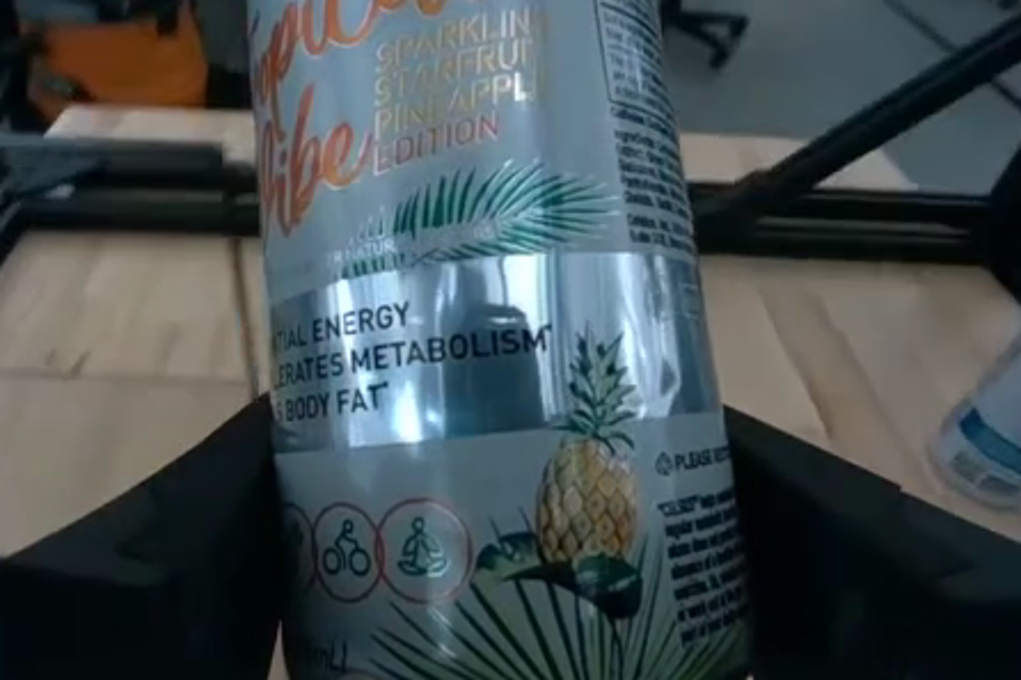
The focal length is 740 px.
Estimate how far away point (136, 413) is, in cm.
35.4
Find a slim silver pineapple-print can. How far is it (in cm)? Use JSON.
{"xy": [504, 461], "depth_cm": 7.0}
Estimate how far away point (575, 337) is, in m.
0.073
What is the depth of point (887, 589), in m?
0.067
